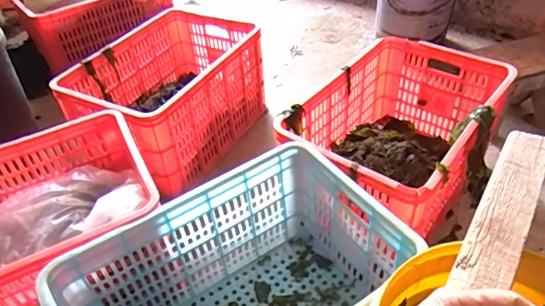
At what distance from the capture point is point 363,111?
129.5cm

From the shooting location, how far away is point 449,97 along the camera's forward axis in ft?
4.006

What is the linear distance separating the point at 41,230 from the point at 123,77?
0.611 m

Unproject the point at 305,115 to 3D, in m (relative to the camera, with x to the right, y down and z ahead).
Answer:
(0.077, -0.087, 1.020)

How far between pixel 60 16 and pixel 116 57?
36.8 centimetres

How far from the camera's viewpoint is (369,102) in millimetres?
1306

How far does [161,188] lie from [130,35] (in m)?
0.525

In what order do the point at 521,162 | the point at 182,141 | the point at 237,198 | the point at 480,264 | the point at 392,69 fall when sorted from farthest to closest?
the point at 392,69 > the point at 182,141 > the point at 237,198 > the point at 521,162 > the point at 480,264

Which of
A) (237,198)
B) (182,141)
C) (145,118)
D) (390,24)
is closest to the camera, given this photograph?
(237,198)

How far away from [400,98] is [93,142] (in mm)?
874

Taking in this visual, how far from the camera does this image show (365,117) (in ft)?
4.326

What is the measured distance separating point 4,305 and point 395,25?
154.5cm

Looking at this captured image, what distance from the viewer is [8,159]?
96.0 cm

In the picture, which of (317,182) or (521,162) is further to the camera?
(317,182)

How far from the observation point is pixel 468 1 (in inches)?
73.16

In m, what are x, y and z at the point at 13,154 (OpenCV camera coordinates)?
(-0.571, 0.002, 0.964)

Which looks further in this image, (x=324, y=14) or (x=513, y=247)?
(x=324, y=14)

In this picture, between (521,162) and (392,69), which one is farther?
(392,69)

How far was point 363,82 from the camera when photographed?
1.208 meters

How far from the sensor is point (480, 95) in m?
1.148

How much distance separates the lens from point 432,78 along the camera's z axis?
4.025 ft

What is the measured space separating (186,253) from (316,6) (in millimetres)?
1652

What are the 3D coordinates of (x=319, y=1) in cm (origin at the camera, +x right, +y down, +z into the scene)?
(24.0, -78.2, 225.0)
